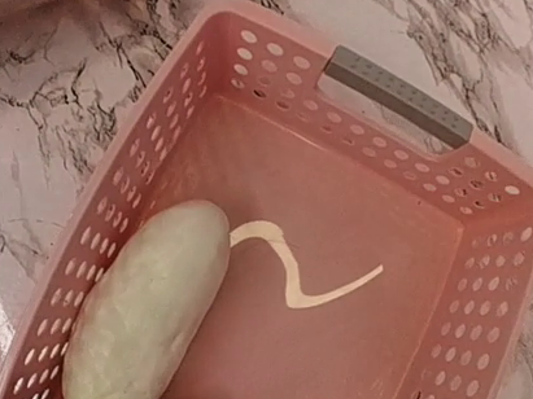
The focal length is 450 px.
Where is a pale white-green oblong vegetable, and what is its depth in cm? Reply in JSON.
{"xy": [142, 315], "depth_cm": 19.7}
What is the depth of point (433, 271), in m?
0.282
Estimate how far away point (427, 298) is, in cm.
27.9
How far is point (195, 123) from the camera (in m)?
0.261
